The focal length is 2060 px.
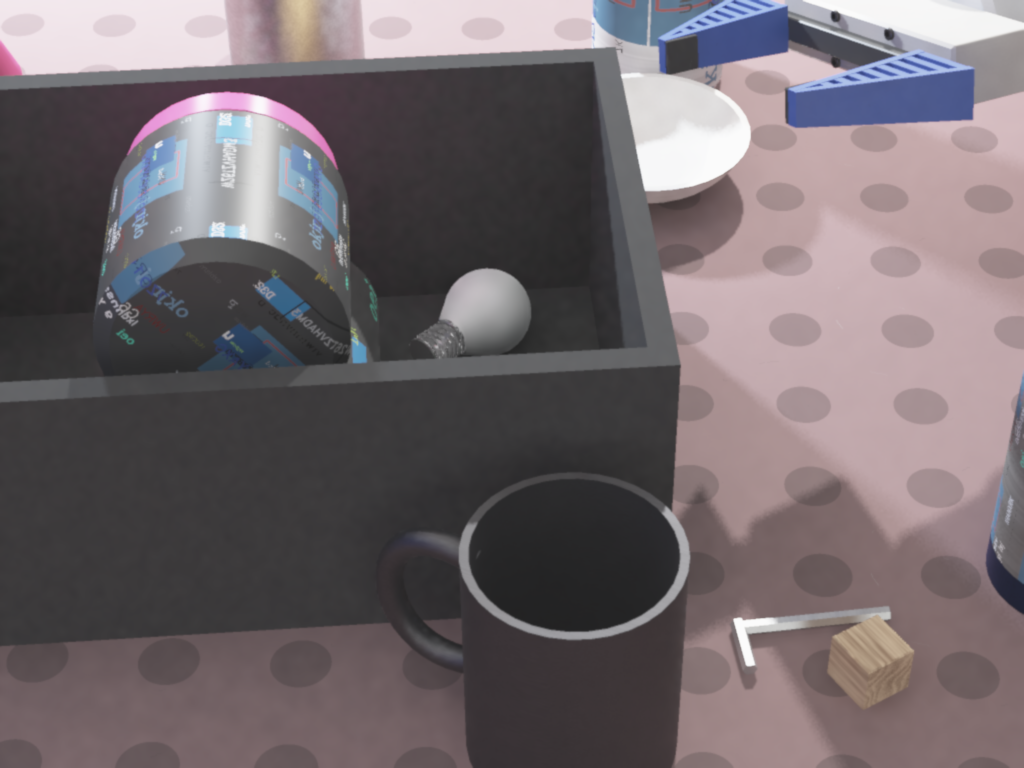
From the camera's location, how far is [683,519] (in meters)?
0.811

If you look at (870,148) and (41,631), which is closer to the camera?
(41,631)

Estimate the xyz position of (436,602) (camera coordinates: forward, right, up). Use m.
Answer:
(0.766, -0.028, -0.081)

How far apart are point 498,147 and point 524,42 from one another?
22.4cm

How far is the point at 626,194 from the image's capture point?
77.0cm

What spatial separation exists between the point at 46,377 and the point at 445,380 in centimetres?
25.0

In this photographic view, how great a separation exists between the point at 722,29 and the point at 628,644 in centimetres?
28.4

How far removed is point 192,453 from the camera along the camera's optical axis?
708 mm

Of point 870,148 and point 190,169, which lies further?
point 870,148

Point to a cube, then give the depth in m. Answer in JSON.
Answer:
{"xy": [870, 661], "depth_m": 0.728}

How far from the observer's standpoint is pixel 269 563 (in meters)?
0.746

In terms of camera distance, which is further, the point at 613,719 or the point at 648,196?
the point at 648,196

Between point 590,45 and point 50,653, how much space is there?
46.4cm

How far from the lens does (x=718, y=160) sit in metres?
0.977

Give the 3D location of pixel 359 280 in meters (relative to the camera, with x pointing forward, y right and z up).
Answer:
(0.836, -0.062, 0.042)

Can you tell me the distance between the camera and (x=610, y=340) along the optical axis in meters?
0.833

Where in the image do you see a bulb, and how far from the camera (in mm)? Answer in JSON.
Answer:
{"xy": [477, 318], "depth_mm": 856}

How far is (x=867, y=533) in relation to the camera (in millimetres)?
804

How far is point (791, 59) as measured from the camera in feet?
3.474
